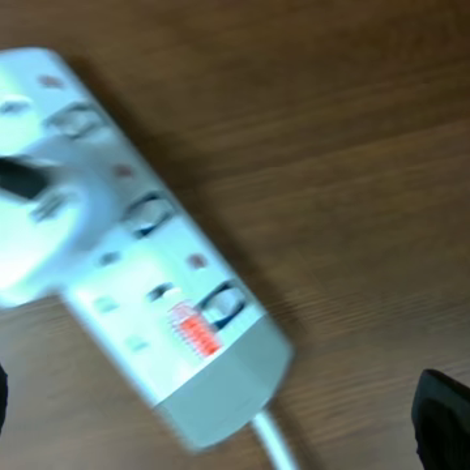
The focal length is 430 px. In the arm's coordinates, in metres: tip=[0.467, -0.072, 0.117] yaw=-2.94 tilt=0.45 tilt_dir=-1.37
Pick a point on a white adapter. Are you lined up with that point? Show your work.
White adapter: at (99, 204)
Spot straight below the gripper: (210, 314)
Offset right in the picture ≈ -0.043 m
Offset up in the picture ≈ 0.048 m
Picture right, in the arm's axes = (cos(yaw), sin(yaw)) = (cos(-2.94), sin(-2.94)) = (-0.980, -0.200)
Picture up, in the arm's axes = (-sin(yaw), cos(yaw)) = (0.200, -0.980)
Move = offset right × picture right + offset up × picture up = -0.043 × (-0.980, -0.200) + 0.048 × (0.200, -0.980) = (0.052, -0.038) m
Target = tip + move = (0.467, -0.072) + (0.052, -0.038) = (0.519, -0.110) m
Length of the move = √(0.052² + (-0.038)²) = 0.064 m
Lined up (within 0.02 m)? 0.064 ≥ 0.02, so no
